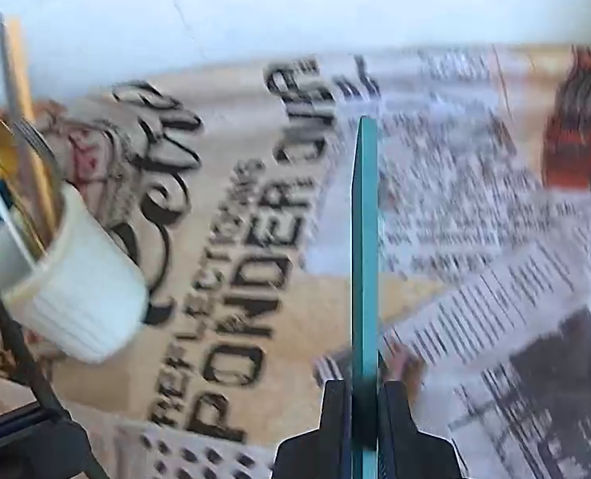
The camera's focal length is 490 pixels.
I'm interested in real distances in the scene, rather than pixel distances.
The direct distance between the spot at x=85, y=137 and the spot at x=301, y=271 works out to thirty-one centimetres.
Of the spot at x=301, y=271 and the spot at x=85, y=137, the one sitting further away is the spot at x=85, y=137.
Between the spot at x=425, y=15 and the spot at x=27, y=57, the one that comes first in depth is the spot at x=425, y=15.
